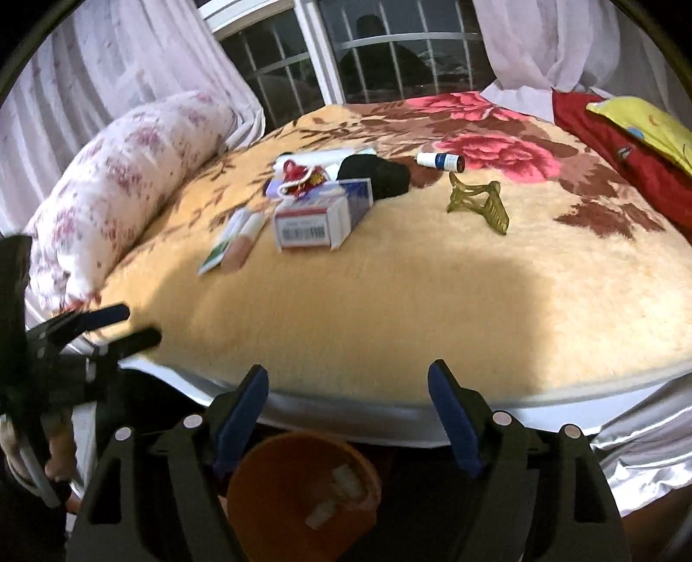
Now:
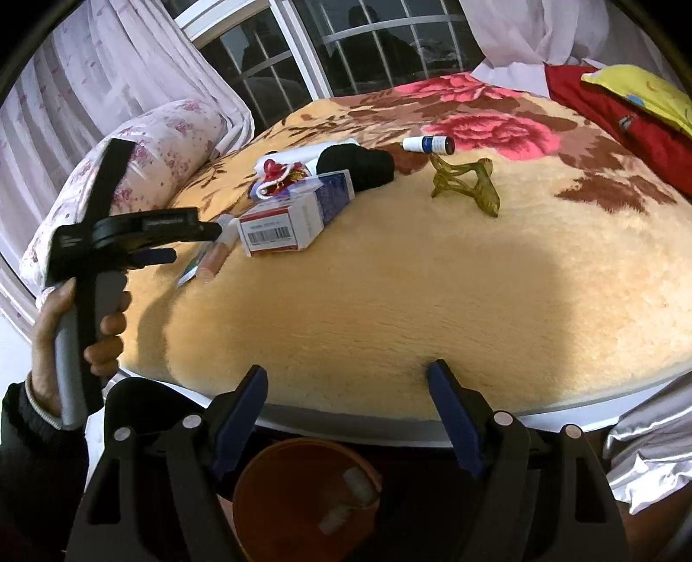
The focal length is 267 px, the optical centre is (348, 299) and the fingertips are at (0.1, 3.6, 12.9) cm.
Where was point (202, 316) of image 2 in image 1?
[230, 305]
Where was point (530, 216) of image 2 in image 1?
[532, 236]
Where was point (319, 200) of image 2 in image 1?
[349, 205]
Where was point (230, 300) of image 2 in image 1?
[259, 292]
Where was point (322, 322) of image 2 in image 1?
[345, 317]
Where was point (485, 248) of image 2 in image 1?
[494, 260]
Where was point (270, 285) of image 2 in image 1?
[300, 280]
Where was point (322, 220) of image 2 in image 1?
[350, 224]
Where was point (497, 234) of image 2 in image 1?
[504, 248]
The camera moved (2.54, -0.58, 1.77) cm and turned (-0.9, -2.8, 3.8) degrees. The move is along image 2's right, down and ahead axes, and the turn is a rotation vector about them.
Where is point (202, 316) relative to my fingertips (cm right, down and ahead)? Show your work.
In image 1: (230, 305)
Lens distortion: too large to triangulate
Depth by eye ≈ 17.4 cm
Right of the camera ≈ -10.7 cm
Down from the camera ≈ 1.2 cm
Offset = (right, down, depth) - fingertips = (-10.7, 1.2, 17.4) - (0.1, 3.6, 12.9) = (-10.8, -2.4, 4.5) cm
Would the fingertips close on that exact spot? no
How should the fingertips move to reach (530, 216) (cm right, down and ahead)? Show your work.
In image 1: (532, 236)
Lens distortion: too large to triangulate
Depth by eye ≈ 13.2 cm
Right of the camera ≈ 11.4 cm
Down from the camera ≈ -5.2 cm
Offset = (right, down, depth) - fingertips = (11.4, -5.2, 13.2) - (0.1, 3.6, 12.9) = (11.3, -8.8, 0.3) cm
Would the fingertips close on that exact spot? no
